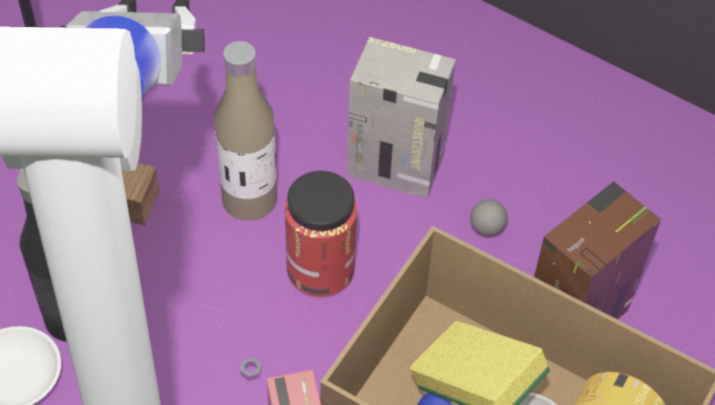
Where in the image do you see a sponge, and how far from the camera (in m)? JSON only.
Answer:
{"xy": [479, 367], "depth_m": 1.188}

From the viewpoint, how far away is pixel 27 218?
3.870ft

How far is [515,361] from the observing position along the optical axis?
117.6 cm

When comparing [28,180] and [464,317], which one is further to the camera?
[464,317]

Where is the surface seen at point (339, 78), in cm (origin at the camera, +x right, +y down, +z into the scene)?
(-2.1, -14.4, 152.6)

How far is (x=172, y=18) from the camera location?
3.239ft

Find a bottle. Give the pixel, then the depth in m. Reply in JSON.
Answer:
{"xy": [245, 138], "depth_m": 1.292}

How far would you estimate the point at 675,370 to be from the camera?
120.1cm

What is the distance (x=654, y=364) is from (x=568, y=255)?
13.3 centimetres

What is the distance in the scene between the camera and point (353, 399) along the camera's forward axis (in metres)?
1.146

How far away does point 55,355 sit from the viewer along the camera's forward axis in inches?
50.26

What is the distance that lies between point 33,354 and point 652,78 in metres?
0.763

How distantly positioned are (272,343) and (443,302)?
18.0 cm

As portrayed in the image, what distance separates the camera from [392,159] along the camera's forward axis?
4.570 ft

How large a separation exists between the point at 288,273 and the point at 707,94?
0.530 metres

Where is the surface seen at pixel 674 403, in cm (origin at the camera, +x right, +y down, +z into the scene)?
(30.0, 19.0, 124.0)

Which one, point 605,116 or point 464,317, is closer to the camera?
point 464,317

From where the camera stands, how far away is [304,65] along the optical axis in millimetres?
1538

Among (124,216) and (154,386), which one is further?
(154,386)
